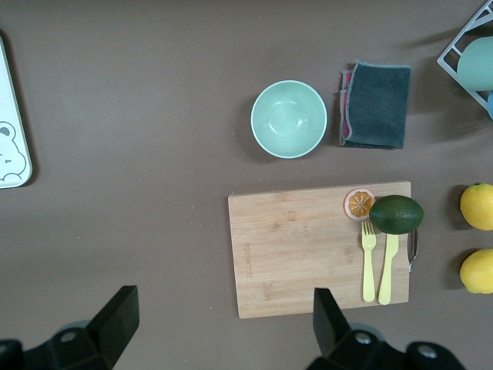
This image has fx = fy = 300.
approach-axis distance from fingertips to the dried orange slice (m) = 0.36
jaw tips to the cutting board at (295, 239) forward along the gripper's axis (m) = 0.37
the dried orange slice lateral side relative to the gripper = right
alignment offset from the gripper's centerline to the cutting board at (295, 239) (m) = right 0.10 / down 0.08
